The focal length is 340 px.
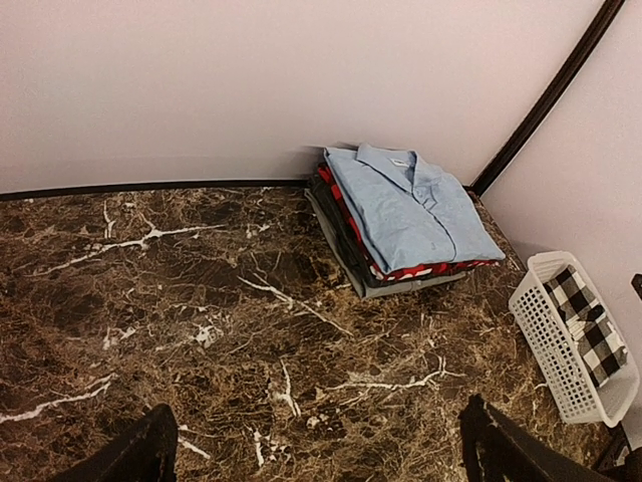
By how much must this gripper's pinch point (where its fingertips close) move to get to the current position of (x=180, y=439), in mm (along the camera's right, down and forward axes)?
(-138, 149, 204)

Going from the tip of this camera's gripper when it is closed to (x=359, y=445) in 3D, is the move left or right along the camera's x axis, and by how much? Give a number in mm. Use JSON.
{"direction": "right", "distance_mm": 53}

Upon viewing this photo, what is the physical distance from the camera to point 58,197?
0.414 meters

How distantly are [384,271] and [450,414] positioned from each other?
22.8 centimetres

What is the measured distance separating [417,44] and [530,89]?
369mm

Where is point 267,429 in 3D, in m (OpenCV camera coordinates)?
(-0.049, 0.203, 0.335)

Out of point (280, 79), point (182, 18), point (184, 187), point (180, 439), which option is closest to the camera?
point (180, 439)

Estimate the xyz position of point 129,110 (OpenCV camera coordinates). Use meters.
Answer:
(-0.248, -0.178, 0.400)

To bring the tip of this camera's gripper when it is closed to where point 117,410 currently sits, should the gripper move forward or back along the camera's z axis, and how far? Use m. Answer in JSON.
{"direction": "forward", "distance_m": 0.198}

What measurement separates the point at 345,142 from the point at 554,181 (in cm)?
53.4

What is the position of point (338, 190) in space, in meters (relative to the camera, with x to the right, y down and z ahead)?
(0.038, -0.075, 0.494)

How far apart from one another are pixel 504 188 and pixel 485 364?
0.532 m

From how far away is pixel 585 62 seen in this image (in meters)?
0.544

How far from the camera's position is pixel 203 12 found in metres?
0.333

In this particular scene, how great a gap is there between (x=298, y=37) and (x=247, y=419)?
0.472 metres

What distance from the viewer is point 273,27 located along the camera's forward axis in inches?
15.01

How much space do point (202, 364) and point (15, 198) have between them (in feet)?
1.266

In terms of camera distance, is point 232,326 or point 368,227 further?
point 368,227

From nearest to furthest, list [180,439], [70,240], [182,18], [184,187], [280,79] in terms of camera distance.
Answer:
[180,439] → [182,18] → [70,240] → [280,79] → [184,187]

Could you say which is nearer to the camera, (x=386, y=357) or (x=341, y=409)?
(x=341, y=409)

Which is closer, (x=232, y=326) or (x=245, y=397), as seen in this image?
(x=245, y=397)

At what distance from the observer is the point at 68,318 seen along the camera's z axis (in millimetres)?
326

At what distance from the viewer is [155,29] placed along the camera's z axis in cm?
32.8

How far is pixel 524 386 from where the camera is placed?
48.1 centimetres

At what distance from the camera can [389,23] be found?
0.422 m

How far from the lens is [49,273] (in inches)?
13.63

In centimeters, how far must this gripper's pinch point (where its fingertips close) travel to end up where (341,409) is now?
32.1
